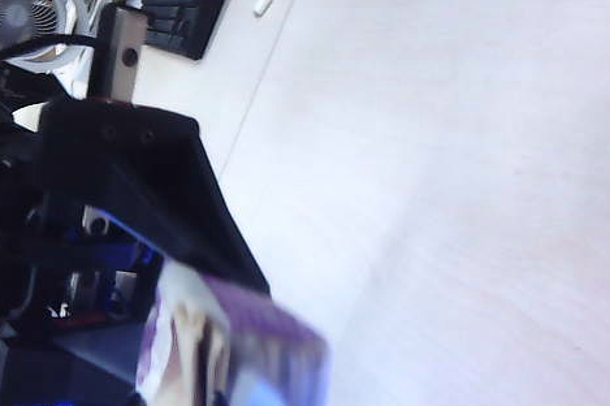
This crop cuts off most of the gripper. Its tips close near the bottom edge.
Input: Report the depth value at the tissue at pixel 193,362.
Output: 10.8cm
